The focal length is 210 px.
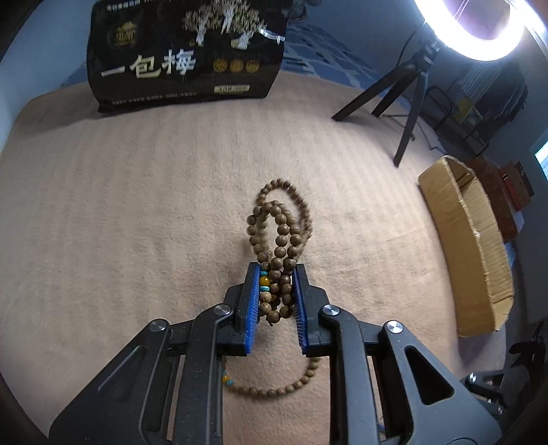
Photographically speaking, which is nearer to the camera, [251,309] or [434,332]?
[251,309]

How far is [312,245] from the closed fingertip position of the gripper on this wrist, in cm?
5.4

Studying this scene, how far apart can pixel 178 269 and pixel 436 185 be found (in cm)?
32.1

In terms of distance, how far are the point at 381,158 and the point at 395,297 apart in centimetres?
19.7

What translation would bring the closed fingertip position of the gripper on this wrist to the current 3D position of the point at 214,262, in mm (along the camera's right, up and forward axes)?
(-43, 2, 15)

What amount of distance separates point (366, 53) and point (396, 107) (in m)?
1.35

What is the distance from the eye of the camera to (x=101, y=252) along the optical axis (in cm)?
11.9

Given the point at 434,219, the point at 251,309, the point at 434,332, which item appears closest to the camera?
the point at 251,309

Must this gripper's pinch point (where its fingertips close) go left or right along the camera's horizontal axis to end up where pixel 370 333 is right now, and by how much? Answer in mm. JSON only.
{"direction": "right", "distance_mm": 36}

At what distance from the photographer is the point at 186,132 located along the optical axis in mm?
195

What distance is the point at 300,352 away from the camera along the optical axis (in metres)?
0.13

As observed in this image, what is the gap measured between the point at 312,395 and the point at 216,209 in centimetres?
16.7

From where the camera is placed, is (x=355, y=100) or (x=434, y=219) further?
(x=355, y=100)

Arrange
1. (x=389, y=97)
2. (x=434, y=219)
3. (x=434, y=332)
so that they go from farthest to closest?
(x=389, y=97) → (x=434, y=219) → (x=434, y=332)

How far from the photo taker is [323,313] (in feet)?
0.24

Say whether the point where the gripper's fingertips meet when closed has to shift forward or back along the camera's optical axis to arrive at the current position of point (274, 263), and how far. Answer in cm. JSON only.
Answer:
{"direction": "back", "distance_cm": 1.8}

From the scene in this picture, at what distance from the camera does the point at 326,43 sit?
0.67 metres

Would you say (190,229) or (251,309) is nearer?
(251,309)

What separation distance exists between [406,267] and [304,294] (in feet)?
0.54

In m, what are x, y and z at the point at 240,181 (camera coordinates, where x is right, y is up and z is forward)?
(-0.030, 0.030, 0.184)

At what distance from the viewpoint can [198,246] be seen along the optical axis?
14.7 centimetres

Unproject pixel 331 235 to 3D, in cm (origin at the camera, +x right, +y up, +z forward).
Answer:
(5.1, -1.7, 18.3)

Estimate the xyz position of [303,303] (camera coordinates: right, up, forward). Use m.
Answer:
(0.012, -0.036, 0.082)

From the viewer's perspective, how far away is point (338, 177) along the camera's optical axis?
0.22 metres

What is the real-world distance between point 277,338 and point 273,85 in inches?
12.98

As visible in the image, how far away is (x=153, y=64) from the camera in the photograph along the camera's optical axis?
6.10 inches

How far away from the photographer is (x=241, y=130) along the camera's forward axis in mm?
217
